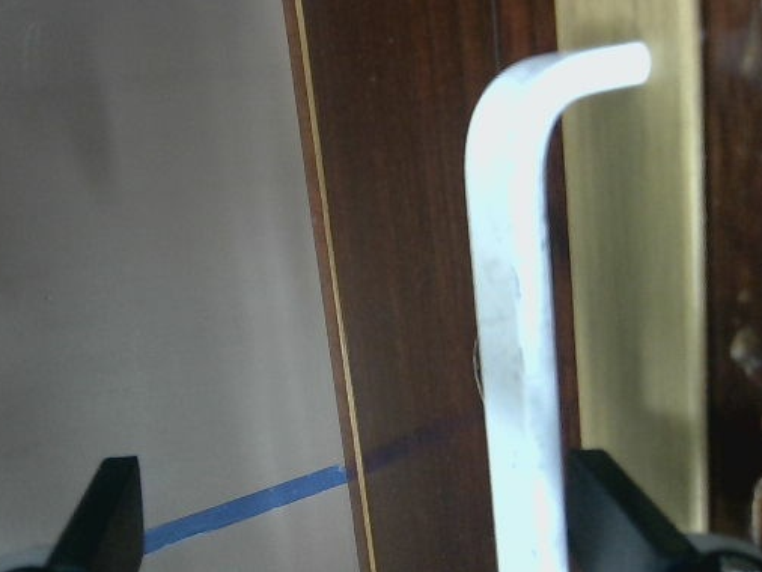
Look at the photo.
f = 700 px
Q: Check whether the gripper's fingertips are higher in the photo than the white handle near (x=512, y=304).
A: No.
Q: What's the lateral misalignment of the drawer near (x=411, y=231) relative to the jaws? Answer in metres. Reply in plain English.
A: The left-right offset of the drawer near (x=411, y=231) with respect to the end effector is 0.02 metres right.
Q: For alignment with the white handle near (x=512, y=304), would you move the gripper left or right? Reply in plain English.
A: The lateral correction needed for the white handle near (x=512, y=304) is to the right.
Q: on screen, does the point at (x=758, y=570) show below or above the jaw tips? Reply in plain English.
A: In the image, the point at (x=758, y=570) is below the jaw tips.
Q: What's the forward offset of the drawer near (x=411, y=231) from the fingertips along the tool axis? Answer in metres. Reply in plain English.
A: In the gripper's forward direction, the gap from the tips to the drawer near (x=411, y=231) measures 0.06 metres.
